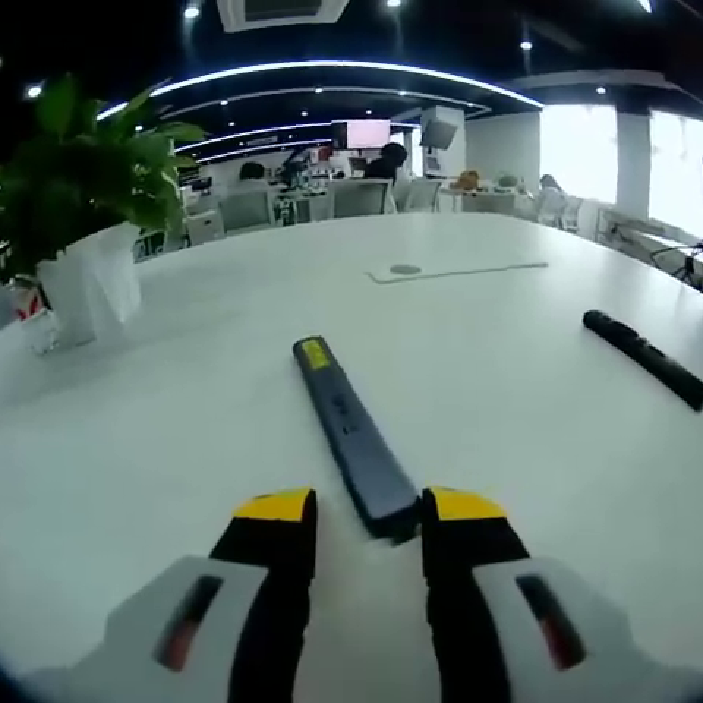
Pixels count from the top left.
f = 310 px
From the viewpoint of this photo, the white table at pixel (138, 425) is sixteen centimetres away.
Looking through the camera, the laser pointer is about fourteen centimetres away.
